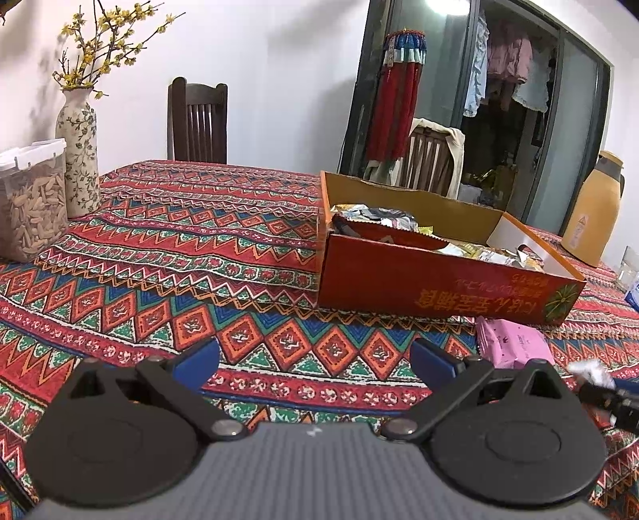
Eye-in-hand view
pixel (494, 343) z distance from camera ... 22 cm
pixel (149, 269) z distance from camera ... 26 cm
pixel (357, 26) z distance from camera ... 142 cm
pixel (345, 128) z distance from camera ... 178 cm
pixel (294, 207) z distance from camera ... 47 cm
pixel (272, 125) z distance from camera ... 173 cm
